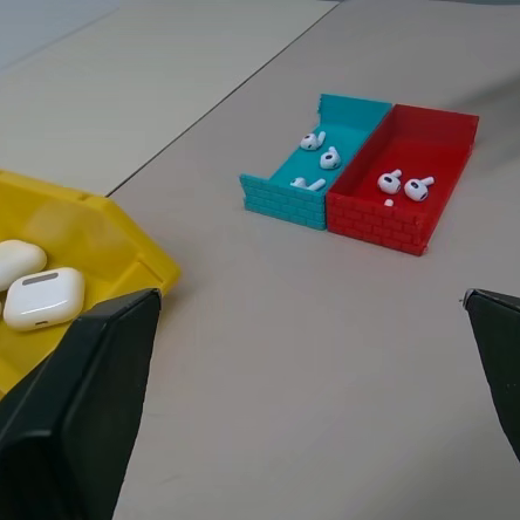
[request] How far away from the viewer does the white case near (43, 299) sit?
[reply] 11.6 inches
[request] Is the white case near (43, 299)'s width bigger than 4 inches? (Y/N)
[reply] N
[request] Please report the distance between the lens and the earbud near (416, 187).
[reply] 13.7 inches
